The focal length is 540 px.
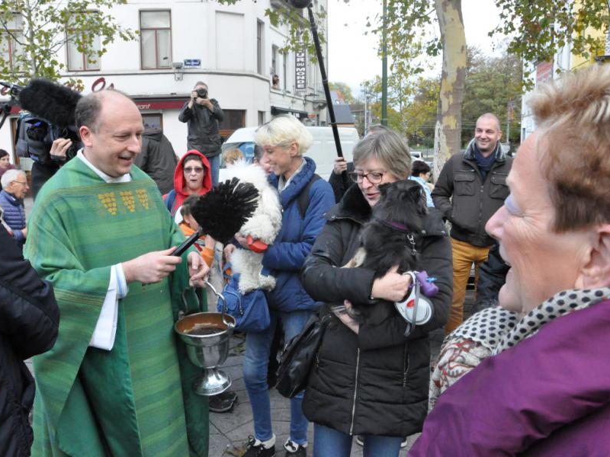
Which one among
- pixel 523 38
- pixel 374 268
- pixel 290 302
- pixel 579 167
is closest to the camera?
pixel 579 167

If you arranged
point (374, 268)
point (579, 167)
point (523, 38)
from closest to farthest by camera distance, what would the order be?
point (579, 167)
point (374, 268)
point (523, 38)

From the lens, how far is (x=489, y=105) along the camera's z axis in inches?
1974

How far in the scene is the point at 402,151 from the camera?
2562 millimetres

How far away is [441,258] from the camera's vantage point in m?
2.31

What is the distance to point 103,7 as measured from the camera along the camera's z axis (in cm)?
2175

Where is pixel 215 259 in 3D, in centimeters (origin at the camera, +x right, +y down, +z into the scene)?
(-72, 25, 432)

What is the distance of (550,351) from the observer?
2.63 feet

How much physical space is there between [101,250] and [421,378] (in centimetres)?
150

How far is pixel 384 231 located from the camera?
2187mm

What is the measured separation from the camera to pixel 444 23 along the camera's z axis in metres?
6.99

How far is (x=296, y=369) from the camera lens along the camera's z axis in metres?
2.31

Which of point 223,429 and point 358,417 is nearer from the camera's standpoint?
point 358,417

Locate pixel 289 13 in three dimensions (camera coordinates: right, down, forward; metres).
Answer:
(-0.22, -3.07, 7.63)

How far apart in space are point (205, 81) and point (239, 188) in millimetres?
20312

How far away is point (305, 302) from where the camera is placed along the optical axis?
3248 millimetres

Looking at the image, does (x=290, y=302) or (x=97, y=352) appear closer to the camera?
(x=97, y=352)

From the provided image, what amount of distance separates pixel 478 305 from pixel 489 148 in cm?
157

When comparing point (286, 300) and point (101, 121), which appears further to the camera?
point (286, 300)

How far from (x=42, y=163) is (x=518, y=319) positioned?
3.58m

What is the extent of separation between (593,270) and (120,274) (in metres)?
1.87

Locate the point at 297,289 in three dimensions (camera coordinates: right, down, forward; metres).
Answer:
(-0.04, 0.37, 3.24)

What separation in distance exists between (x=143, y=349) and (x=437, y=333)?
3.71m
